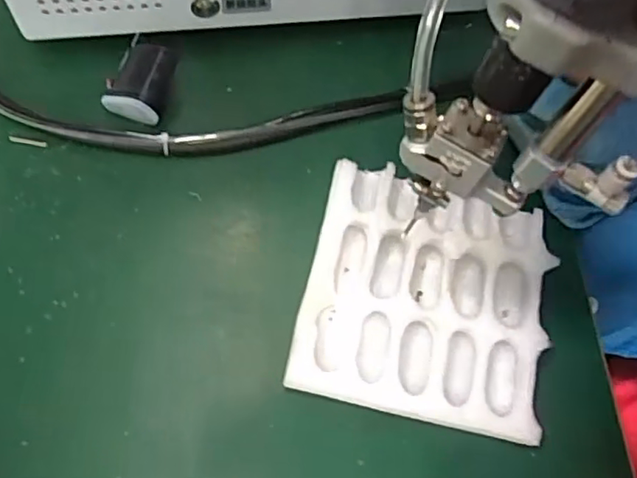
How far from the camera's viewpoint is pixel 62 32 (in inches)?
13.87

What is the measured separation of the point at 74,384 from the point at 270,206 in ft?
0.47

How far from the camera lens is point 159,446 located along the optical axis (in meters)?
0.29

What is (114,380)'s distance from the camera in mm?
302

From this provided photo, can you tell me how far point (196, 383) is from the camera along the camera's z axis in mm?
305

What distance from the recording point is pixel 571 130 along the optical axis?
0.638 feet

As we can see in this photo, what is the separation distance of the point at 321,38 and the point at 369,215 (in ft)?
0.45

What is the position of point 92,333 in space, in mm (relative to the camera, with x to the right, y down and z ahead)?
(-120, 50, 308)

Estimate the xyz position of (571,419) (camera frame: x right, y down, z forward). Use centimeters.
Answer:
(13.3, 9.5, 31.4)

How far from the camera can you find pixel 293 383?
0.30 metres

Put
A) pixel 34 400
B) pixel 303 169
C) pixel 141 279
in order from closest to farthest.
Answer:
pixel 34 400
pixel 141 279
pixel 303 169

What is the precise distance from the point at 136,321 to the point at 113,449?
0.07m

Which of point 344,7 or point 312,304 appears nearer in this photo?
point 312,304

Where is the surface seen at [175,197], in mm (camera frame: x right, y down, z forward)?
(-84, -24, 341)

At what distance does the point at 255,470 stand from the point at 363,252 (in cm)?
12.8

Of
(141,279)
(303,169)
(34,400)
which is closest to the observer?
(34,400)

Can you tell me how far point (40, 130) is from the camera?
343 millimetres

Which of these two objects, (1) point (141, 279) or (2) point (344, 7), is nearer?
(1) point (141, 279)

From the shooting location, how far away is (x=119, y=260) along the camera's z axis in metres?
0.32

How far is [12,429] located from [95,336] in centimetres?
5.8

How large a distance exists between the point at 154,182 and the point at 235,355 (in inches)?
4.47

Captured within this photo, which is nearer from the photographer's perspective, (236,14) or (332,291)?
(332,291)

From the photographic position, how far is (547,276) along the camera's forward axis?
1.087 feet
